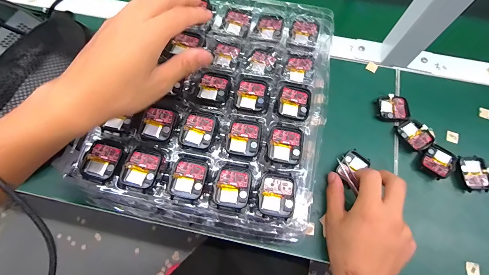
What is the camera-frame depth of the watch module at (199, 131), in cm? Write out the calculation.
Edges: (203, 115), (194, 147)
True span across the line of sight ≈ 3.9 cm
Span in the image = √((203 - 194)² + (147 - 115)²) = 33 px
Focal length ≈ 250 px
Distance = focal length · true span / span in the image = 250 · 3.9 / 33 = 29.5 cm
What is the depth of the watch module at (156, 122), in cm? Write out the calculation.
Edges: (162, 108), (154, 140)
True span across the line of sight ≈ 3.8 cm
Span in the image = √((162 - 154)² + (140 - 108)²) = 33 px
Distance = focal length · true span / span in the image = 250 · 3.8 / 33 = 28.8 cm
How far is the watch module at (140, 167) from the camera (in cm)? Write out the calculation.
Edges: (146, 152), (134, 187)
True span across the line of sight ≈ 4.0 cm
Span in the image = √((146 - 134)² + (187 - 152)²) = 37 px
Distance = focal length · true span / span in the image = 250 · 4.0 / 37 = 27.0 cm
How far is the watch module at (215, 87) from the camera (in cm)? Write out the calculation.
Edges: (198, 85), (227, 92)
True span across the line of sight ≈ 3.7 cm
Span in the image = √((227 - 198)² + (92 - 85)²) = 30 px
Distance = focal length · true span / span in the image = 250 · 3.7 / 30 = 30.8 cm
